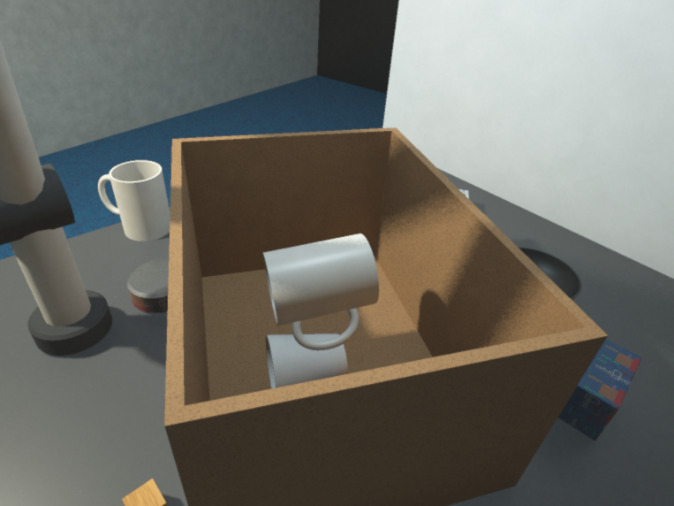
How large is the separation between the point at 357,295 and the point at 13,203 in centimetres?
35.1

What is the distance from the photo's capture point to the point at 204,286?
2.144 feet

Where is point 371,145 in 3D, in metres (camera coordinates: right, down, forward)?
(0.048, -0.150, 0.616)

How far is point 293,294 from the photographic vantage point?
442mm

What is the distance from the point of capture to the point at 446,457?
0.36 meters

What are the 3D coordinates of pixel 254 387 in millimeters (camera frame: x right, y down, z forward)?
(-96, 158, 518)

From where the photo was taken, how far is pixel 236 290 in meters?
0.65

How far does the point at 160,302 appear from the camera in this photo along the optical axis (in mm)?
594

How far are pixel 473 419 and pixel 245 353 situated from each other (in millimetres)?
312

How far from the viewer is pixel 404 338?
59.6cm

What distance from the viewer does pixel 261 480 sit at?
0.999ft

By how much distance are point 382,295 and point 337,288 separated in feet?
0.73

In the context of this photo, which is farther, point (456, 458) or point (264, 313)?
point (264, 313)

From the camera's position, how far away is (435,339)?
56.0 centimetres

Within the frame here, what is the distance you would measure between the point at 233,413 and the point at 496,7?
2.835ft

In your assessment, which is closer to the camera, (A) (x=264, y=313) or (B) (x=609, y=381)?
(B) (x=609, y=381)

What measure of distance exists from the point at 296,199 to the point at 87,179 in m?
2.02

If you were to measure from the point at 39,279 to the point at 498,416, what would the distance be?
489 mm

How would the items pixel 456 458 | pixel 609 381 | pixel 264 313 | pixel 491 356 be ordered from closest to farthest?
pixel 491 356 → pixel 456 458 → pixel 609 381 → pixel 264 313

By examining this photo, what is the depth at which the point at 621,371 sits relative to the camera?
0.50 m

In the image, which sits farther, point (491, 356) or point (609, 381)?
point (609, 381)

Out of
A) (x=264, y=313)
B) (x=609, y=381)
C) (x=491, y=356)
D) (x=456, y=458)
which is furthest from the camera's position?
(x=264, y=313)

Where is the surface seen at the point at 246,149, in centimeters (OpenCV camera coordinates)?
(-11.7, -13.3, 56.9)
